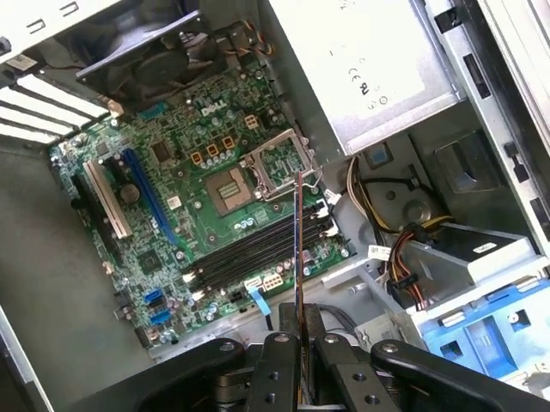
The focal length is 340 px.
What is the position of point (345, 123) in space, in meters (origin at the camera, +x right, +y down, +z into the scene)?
(0.042, -0.053, 0.206)

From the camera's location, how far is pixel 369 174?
35.7 cm

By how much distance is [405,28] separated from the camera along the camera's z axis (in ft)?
0.665

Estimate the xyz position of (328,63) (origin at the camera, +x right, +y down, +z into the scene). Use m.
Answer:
(0.032, -0.089, 0.206)

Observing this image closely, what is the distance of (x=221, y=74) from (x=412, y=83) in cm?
21.1

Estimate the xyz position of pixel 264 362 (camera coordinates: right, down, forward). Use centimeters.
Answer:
(-0.3, 4.4, 9.8)

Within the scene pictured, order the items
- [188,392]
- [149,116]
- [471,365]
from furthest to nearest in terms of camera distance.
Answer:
[149,116] → [471,365] → [188,392]

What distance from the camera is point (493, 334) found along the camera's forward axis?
0.204 meters

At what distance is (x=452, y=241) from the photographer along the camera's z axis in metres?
0.259

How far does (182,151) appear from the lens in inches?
13.96

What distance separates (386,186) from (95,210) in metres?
0.307

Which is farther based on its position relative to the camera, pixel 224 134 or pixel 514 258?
pixel 224 134

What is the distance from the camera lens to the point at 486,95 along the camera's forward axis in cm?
19.4

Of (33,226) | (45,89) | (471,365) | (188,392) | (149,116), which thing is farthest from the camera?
(149,116)

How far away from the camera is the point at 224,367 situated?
103 millimetres

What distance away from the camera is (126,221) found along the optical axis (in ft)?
1.168

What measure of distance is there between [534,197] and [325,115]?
13.2 cm

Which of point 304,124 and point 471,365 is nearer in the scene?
point 471,365

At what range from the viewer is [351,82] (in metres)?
0.205

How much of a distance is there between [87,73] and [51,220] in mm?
179

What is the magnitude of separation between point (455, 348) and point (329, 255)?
164 mm

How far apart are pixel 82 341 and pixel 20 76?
216 millimetres

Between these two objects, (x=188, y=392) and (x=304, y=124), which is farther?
(x=304, y=124)
